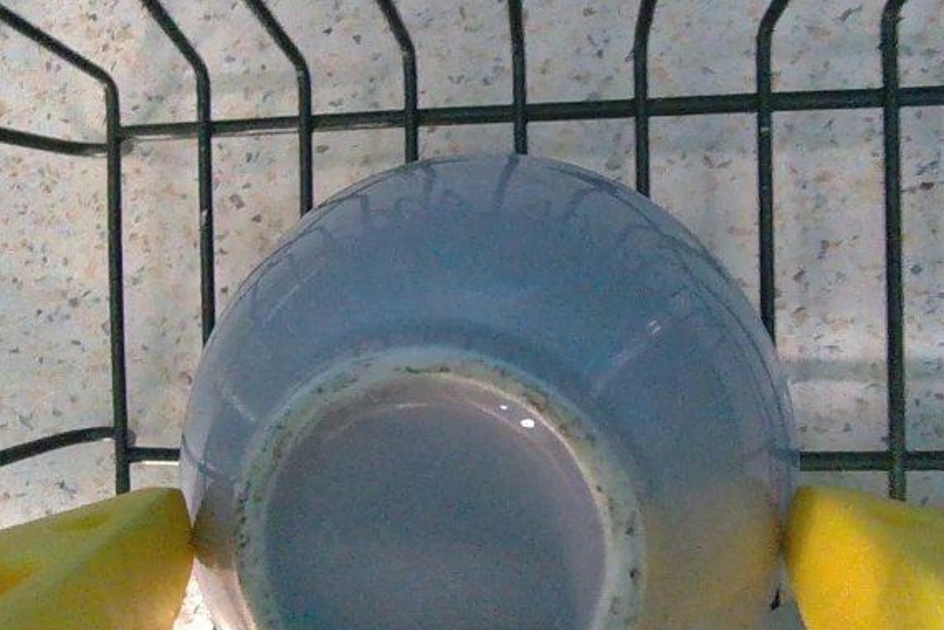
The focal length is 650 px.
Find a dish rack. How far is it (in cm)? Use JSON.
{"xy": [767, 109], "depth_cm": 14.4}
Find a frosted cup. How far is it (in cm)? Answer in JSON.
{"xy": [488, 439], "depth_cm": 7.5}
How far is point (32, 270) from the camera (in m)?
0.19
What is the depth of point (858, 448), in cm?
15.7
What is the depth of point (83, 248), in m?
0.19
